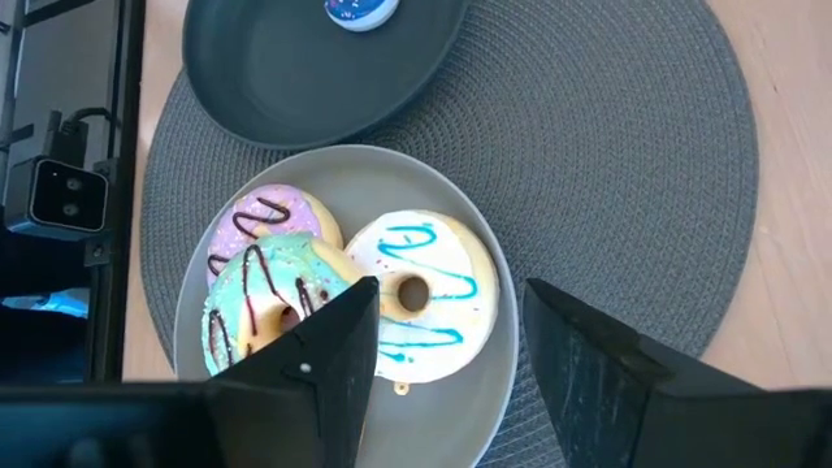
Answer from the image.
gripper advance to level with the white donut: 0.083 m
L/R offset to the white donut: left: 0.009 m
